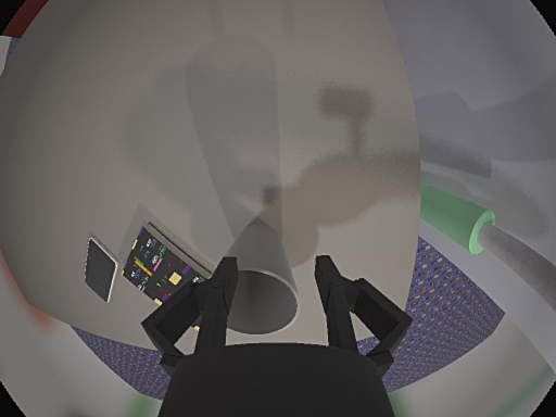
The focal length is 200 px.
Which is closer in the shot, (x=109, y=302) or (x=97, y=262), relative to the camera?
(x=97, y=262)

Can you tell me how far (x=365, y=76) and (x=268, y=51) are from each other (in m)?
0.116

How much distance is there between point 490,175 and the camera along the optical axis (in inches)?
10.69

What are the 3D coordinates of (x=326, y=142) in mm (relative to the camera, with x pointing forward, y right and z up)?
(217, 54, 74)

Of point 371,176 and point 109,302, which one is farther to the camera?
point 109,302

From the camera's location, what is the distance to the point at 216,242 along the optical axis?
256mm

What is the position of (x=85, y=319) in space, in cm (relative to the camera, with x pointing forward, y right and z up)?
(35.5, -59.6, -34.4)

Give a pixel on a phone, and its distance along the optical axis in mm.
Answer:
(100, 269), 271 mm

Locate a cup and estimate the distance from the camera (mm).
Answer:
(262,291), 217 mm

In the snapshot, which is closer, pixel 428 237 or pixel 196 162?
pixel 196 162

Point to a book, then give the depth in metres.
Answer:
(161, 267), 0.250 metres

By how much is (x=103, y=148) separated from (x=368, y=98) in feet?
1.197

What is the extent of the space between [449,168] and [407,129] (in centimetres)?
37.7

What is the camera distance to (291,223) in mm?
247

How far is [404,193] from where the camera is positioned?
0.235 metres

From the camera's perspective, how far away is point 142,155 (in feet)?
0.717

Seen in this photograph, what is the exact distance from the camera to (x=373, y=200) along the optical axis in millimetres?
238

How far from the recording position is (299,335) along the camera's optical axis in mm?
317

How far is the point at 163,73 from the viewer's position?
18.5cm

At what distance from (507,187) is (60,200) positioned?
0.909m
